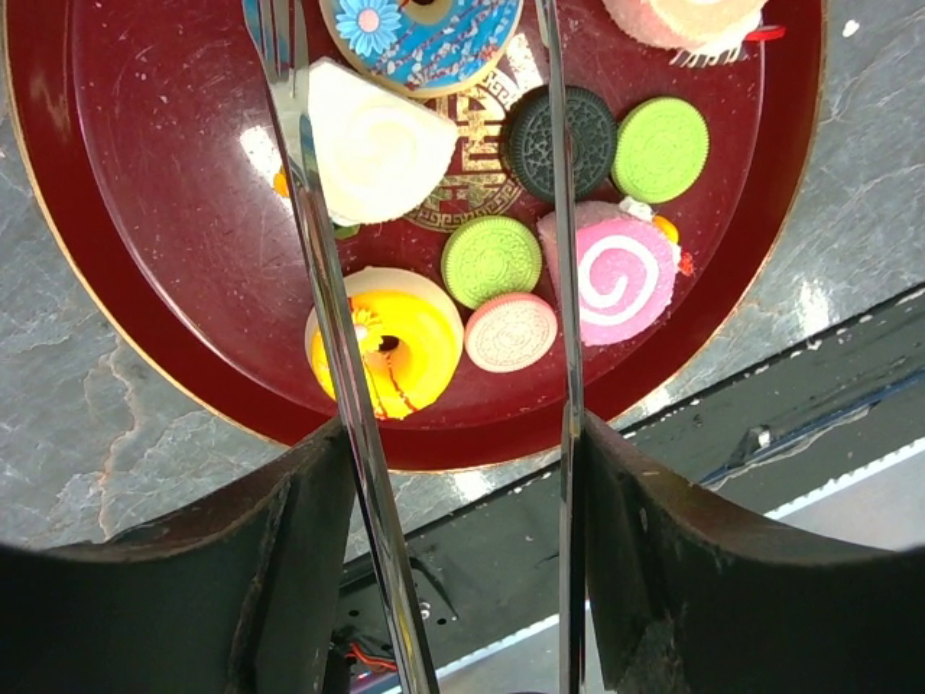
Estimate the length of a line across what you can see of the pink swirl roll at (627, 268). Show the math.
Real size ≈ 5.4 cm
Edge pixels: (627, 217), (627, 339)
Size in pixels = 339 - 217 = 122 px
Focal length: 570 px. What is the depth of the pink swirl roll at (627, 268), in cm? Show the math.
Distance = focal length * real size / size in pixels = 570 * 5.4 / 122 = 25.2 cm
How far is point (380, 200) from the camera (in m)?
0.204
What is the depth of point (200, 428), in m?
0.278
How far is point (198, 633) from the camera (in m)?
0.061
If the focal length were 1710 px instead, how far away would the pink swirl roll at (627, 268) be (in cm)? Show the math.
Distance = focal length * real size / size in pixels = 1710 * 5.4 / 122 = 75.7 cm
